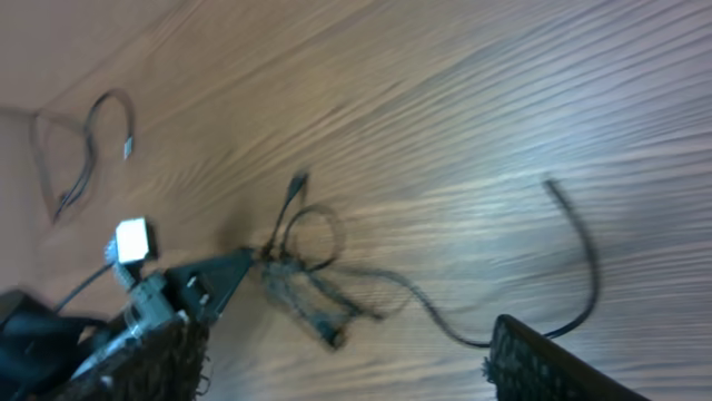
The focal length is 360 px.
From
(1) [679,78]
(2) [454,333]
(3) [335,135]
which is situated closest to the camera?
(1) [679,78]

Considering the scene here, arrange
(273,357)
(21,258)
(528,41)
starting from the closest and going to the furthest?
(528,41)
(273,357)
(21,258)

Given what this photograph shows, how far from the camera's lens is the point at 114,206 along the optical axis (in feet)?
2.149

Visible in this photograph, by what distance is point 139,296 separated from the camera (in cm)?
31.5

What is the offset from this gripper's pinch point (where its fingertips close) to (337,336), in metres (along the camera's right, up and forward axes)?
(-0.017, -0.124, 0.319)

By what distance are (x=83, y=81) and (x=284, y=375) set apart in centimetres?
69.0

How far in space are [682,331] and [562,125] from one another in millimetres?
177

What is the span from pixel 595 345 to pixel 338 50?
37.9cm

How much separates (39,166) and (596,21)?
1.056 metres

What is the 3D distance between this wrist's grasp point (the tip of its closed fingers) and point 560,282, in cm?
27.5

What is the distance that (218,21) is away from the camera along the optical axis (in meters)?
0.514

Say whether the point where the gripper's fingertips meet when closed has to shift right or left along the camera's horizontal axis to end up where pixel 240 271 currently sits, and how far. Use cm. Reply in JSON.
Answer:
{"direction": "left", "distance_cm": 11.6}

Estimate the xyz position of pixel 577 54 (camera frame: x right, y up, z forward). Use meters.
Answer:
(0.187, 0.120, 0.297)

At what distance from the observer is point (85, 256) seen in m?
0.709

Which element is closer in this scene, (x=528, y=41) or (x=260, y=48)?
(x=528, y=41)

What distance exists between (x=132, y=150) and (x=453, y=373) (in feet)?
1.996

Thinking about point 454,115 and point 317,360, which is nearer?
point 454,115

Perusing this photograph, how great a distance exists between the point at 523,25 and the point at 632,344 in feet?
0.912

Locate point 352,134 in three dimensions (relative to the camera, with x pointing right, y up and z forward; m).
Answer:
(-0.001, 0.072, 0.404)

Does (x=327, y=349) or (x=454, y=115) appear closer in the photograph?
(x=454, y=115)

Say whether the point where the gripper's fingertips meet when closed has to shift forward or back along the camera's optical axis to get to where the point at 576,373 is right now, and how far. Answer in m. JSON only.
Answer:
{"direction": "back", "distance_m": 0.032}

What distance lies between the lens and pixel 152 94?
594mm

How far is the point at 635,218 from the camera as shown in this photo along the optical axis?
0.278 m

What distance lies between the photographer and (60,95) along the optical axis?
76.2 cm

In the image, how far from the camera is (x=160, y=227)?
58.3 centimetres

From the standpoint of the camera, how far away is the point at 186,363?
8.1cm

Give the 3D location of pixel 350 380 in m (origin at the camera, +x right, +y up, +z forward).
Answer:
(-0.002, -0.205, 0.405)
